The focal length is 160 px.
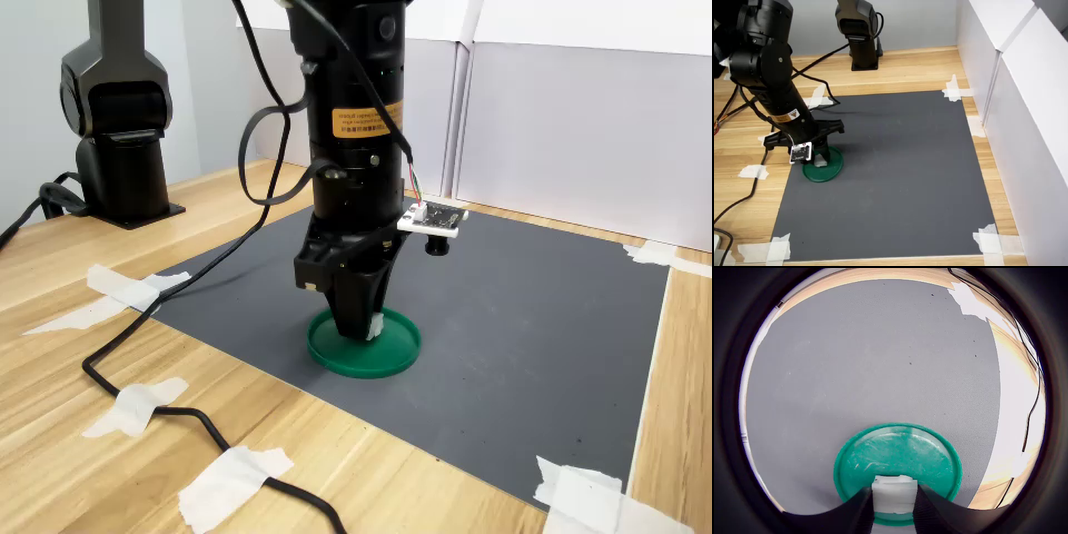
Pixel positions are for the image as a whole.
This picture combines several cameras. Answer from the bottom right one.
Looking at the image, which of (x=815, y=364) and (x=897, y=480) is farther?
(x=815, y=364)

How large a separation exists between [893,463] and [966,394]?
0.062 metres

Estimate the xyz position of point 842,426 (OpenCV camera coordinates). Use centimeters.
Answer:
(-3.2, 1.3, 9.5)

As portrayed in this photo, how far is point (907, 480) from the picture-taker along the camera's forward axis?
0.269 feet

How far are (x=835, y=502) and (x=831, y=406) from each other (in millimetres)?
81

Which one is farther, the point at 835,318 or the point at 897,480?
the point at 835,318

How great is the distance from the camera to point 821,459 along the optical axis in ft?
0.312

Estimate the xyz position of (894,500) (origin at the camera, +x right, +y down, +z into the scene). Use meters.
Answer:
(0.001, 0.052, 0.069)

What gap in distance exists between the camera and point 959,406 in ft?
0.293

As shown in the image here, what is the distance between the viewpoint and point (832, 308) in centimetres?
10.1

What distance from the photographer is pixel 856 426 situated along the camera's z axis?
0.308ft

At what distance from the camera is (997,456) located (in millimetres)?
84

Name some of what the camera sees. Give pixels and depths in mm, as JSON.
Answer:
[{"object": "lid", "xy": [899, 456], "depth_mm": 87}]

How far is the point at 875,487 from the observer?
0.069 meters

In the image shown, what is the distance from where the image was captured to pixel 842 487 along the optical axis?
89 millimetres

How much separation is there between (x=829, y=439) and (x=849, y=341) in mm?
69

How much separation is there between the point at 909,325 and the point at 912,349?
2.0 cm
